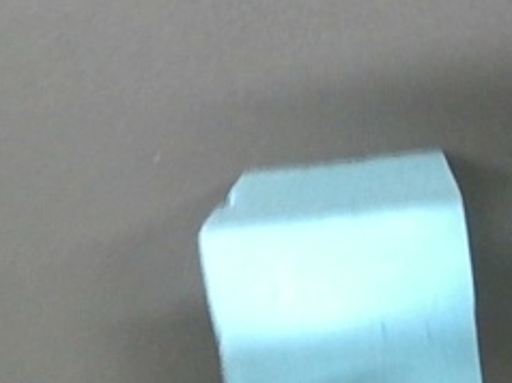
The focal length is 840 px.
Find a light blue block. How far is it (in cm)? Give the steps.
Location: (336, 270)
Edges: (218, 336), (473, 307)
Span in pixels = √((473 − 218)² + (336 − 307)²) = 257 px
Physical span ≈ 5.5 cm
Distance from the camera = focal length × physical span / span in pixels = 840 × 5.5 / 257 = 18.0 cm
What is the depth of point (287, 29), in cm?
22.9
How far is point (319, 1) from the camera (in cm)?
22.7
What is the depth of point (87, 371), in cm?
24.7
